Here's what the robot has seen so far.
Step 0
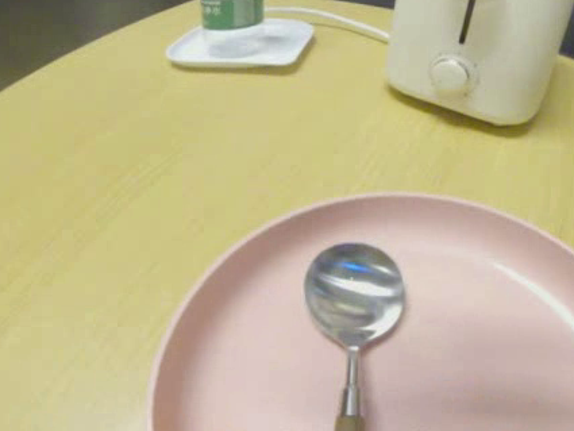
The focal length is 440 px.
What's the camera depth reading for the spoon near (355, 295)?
about 7.3in
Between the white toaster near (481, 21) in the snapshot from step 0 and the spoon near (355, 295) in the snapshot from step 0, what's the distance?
about 8.9in
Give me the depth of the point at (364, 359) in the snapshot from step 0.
about 6.8in
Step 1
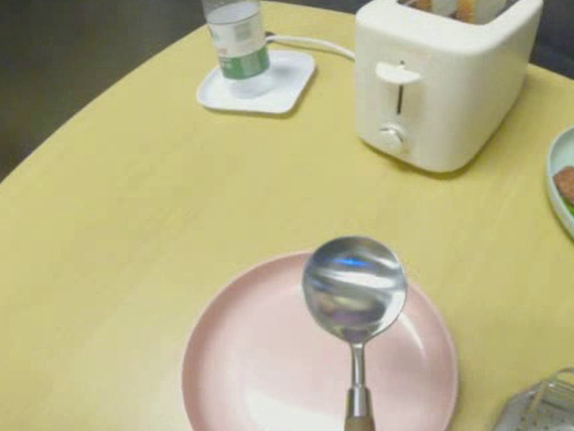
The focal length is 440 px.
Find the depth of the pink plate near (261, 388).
about 12.3in
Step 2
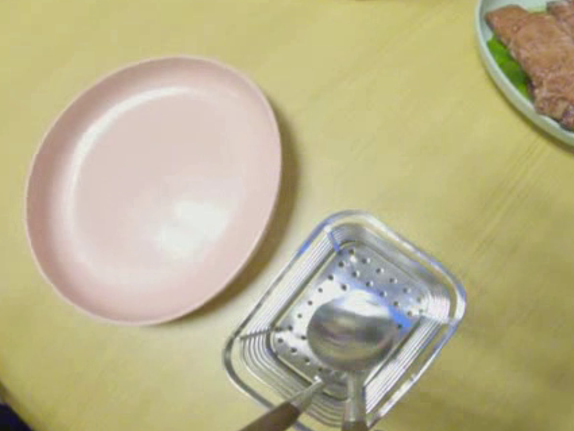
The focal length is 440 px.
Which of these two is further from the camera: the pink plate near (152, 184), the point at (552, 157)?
the pink plate near (152, 184)
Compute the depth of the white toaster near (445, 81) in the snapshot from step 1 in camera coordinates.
about 12.5in
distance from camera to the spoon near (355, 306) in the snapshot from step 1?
about 6.1in
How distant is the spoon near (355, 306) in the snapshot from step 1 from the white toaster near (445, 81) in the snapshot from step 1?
about 9.7in
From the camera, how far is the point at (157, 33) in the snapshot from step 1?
about 36.5in
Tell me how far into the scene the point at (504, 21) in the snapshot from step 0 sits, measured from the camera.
about 9.5in
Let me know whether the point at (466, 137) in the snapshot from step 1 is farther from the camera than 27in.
no
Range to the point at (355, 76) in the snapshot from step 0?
about 15.0in
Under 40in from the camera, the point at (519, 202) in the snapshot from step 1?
yes
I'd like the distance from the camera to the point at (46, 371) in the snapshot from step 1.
about 14.0in
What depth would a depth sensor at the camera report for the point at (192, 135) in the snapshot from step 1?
about 20.6in
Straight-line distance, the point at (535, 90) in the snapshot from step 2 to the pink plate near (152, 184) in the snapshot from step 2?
about 11.0in
